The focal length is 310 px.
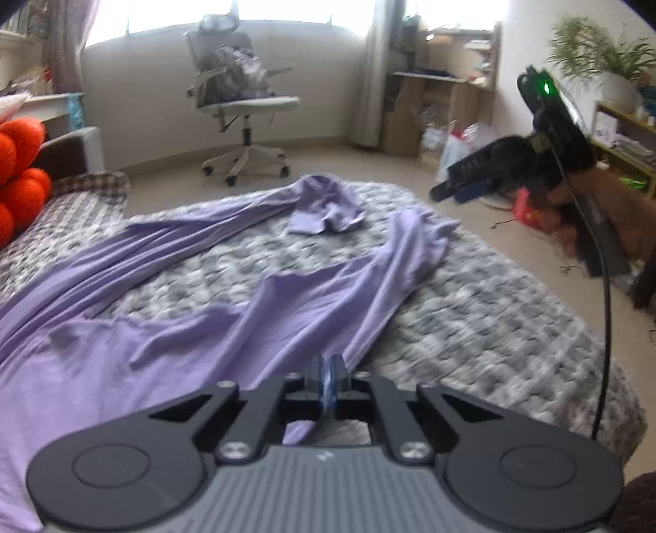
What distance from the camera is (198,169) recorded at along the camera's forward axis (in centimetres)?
185.4

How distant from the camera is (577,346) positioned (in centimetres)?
20.7

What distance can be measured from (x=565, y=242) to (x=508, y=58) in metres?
2.060

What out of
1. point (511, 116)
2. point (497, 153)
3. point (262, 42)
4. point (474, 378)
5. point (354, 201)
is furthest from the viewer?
point (262, 42)

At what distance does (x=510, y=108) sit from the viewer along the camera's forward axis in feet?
4.780

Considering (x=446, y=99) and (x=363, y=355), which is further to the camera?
(x=446, y=99)

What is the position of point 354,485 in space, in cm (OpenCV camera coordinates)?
(0.6, 3.7, 5.0)

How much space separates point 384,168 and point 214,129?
1278 mm

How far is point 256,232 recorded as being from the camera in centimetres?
32.8

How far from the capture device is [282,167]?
1.714 metres

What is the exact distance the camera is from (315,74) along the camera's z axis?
6.559ft

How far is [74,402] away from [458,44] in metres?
2.746

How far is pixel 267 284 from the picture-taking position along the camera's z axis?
0.226 meters

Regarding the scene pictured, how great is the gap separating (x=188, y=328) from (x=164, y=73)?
2252 mm

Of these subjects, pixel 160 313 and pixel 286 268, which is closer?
pixel 160 313

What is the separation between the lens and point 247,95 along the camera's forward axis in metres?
1.400

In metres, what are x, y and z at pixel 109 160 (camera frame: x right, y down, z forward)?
(-1.557, -0.940, 1.670)

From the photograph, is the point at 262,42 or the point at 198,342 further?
the point at 262,42

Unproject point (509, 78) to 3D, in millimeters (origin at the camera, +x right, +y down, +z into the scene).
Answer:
(1190, -1369, 1360)

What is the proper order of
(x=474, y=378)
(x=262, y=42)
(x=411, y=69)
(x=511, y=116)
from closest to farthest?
(x=474, y=378) → (x=511, y=116) → (x=262, y=42) → (x=411, y=69)

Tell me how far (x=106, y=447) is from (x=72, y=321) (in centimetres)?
20.4

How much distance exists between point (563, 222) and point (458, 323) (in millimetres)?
135

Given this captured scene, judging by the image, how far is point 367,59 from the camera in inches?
75.92
